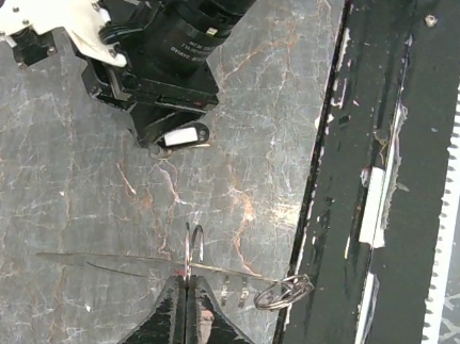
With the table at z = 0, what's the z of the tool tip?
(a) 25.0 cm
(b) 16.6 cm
(a)
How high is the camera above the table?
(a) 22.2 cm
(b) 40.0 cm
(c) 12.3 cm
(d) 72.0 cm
(b)
